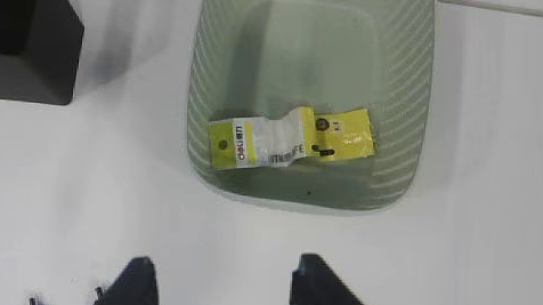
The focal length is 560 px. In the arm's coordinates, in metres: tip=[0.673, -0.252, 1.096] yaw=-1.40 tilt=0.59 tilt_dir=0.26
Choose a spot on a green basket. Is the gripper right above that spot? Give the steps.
Green basket: at (317, 18)
Going straight down, the gripper lands at: (237, 250)
Gap right in the picture ≈ 0.069 m
Gap up in the picture ≈ 0.190 m
Picture right, in the arm's axes = (cos(yaw), sin(yaw)) = (cos(-1.40), sin(-1.40)) = (0.170, -0.985)
Picture up, in the arm's axes = (-sin(yaw), cos(yaw)) = (0.985, 0.170)
Move = gap right * picture right + gap up * picture up = 0.069 * (0.170, -0.985) + 0.190 * (0.985, 0.170) = (0.199, -0.036) m
Target = tip + move = (0.673, -0.252) + (0.199, -0.036) = (0.872, -0.288) m
Length of the move = sqrt(0.199^2 + (-0.036)^2) = 0.202 m
Lined up (within 0.02 m)? 0.202 >= 0.02, so no
